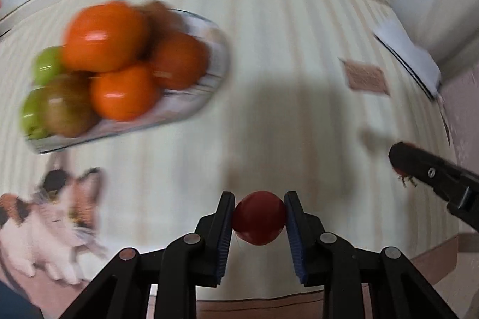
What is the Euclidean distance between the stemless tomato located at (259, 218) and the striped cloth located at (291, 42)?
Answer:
~24.5 centimeters
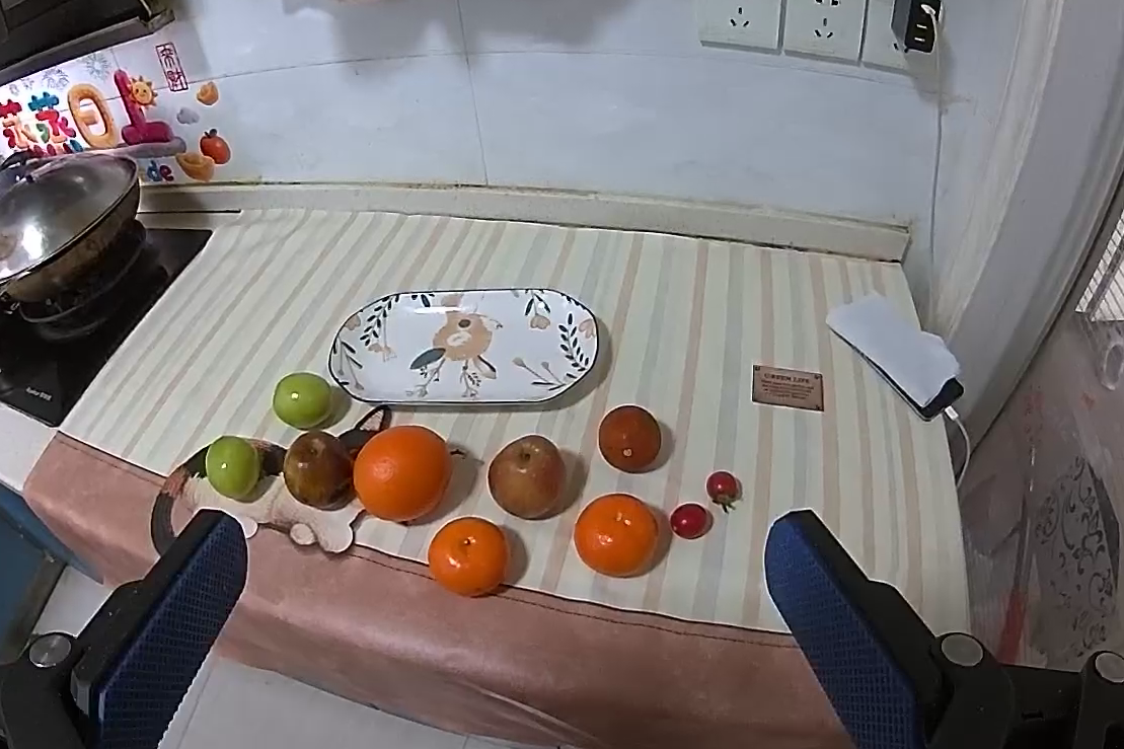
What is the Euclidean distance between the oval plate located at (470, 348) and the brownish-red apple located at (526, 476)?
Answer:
~20.9 centimeters
